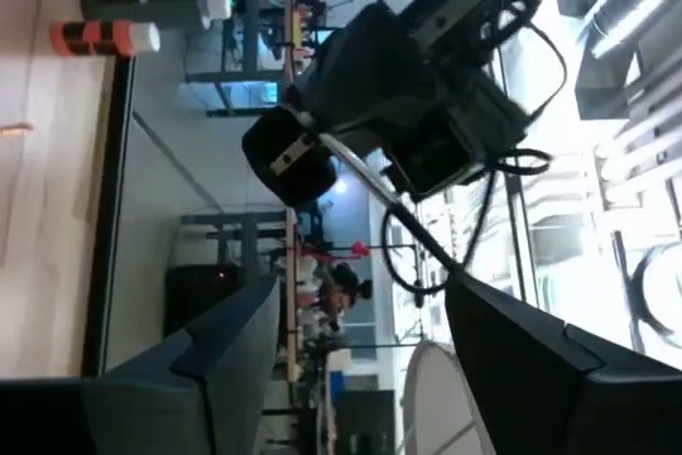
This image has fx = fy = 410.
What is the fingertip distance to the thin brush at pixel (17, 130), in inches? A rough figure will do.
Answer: 16 in.
